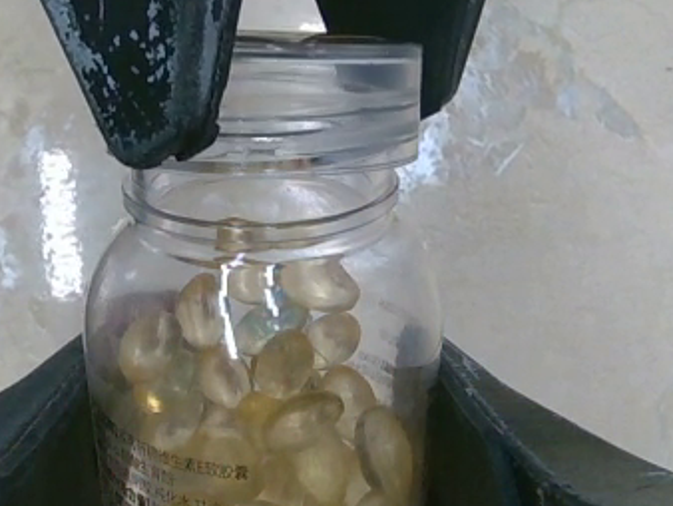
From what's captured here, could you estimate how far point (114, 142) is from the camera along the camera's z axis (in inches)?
3.20

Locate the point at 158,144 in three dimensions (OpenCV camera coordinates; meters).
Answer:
(-0.018, -0.011, 0.078)

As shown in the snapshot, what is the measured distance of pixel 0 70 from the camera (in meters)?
0.34

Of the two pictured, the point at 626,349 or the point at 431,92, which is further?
the point at 626,349

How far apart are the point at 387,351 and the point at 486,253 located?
0.24 metres

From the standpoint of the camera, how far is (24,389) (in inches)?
4.02

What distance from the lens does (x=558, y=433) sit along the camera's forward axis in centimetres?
9.5

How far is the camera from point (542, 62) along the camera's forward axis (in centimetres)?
36.2

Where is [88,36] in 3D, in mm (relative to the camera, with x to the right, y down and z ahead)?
(-26, -22, 79)

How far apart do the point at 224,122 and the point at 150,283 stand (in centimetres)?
2.3

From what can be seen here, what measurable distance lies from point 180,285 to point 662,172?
0.30 m

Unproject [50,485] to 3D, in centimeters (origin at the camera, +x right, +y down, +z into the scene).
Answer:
(-3.4, 2.7, 9.0)

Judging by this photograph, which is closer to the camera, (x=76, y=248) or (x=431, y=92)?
(x=431, y=92)

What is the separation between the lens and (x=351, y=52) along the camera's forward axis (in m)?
0.09

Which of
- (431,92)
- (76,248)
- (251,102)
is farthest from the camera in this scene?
(76,248)

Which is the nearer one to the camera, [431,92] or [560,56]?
[431,92]

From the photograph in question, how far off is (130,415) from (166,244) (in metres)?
0.02

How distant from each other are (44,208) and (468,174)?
0.604 feet

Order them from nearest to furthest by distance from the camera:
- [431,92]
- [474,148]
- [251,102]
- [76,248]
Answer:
[251,102], [431,92], [76,248], [474,148]

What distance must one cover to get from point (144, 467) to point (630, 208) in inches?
11.53

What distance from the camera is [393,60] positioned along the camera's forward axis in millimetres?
96

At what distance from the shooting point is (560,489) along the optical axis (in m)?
0.08

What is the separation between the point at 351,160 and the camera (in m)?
0.09
